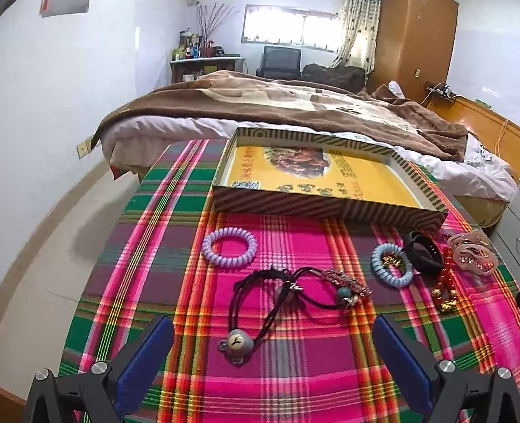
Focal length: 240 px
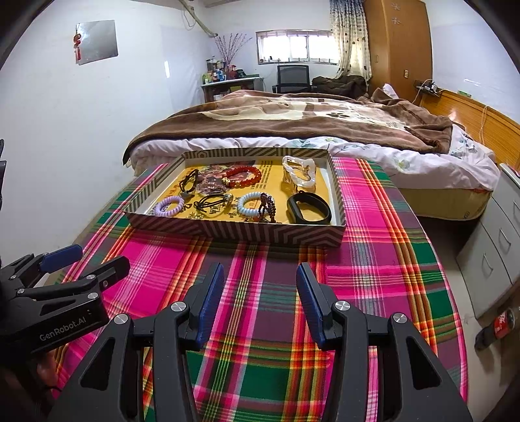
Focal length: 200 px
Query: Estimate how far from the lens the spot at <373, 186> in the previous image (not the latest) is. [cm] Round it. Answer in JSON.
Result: {"value_cm": 36}
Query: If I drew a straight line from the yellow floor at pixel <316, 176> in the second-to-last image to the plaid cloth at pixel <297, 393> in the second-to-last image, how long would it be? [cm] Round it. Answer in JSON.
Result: {"value_cm": 30}
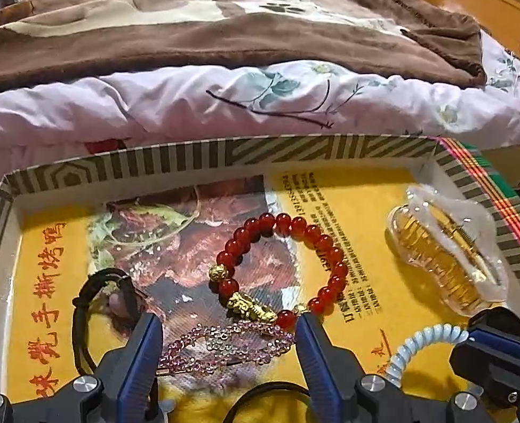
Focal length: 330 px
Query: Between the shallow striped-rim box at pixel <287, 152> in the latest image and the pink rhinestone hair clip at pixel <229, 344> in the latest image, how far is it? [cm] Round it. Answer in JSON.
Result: {"value_cm": 14}
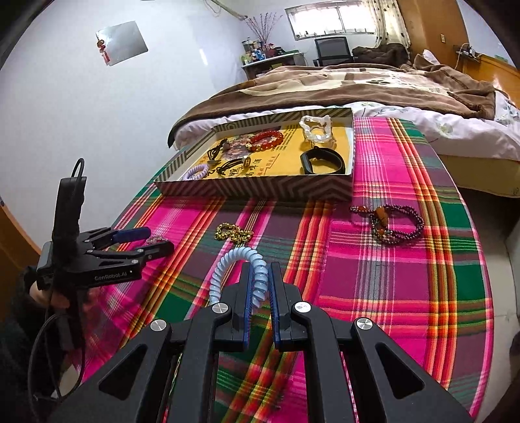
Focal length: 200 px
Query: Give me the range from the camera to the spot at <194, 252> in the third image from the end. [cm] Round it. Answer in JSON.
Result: {"value_cm": 24}
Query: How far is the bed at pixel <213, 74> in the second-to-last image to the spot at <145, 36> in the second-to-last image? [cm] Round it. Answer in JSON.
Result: {"value_cm": 23}
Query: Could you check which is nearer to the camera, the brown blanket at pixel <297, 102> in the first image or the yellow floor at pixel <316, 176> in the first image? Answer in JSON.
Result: {"value": "yellow floor"}
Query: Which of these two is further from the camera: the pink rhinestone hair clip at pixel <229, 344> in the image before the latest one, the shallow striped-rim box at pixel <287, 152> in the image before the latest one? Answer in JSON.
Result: {"value": "shallow striped-rim box"}
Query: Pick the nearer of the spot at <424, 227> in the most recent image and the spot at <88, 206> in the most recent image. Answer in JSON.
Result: {"value": "spot at <424, 227> in the most recent image"}
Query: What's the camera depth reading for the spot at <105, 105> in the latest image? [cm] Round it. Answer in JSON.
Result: {"value_cm": 92}
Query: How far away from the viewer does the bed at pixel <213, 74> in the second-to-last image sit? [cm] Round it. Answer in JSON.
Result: {"value_cm": 45}
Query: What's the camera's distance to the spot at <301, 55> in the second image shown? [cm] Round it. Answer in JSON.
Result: {"value_cm": 206}
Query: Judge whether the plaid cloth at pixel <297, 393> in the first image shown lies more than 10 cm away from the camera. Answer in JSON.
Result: {"value": true}
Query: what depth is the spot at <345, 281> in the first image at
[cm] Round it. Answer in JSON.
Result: {"value_cm": 20}
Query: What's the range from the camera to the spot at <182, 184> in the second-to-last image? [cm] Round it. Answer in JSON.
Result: {"value_cm": 21}
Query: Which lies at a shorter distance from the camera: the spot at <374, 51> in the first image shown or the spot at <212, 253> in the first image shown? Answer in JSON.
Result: {"value": "spot at <212, 253> in the first image shown"}
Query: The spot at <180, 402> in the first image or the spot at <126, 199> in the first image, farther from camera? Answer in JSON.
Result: {"value": "spot at <126, 199> in the first image"}
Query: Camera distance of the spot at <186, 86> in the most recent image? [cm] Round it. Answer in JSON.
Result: {"value_cm": 150}
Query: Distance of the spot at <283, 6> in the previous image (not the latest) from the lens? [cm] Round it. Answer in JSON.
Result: {"value_cm": 88}
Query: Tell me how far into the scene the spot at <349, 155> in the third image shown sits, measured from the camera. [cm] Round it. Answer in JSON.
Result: {"value_cm": 23}
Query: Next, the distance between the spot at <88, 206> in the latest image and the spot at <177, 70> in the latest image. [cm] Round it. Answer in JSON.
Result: {"value_cm": 140}
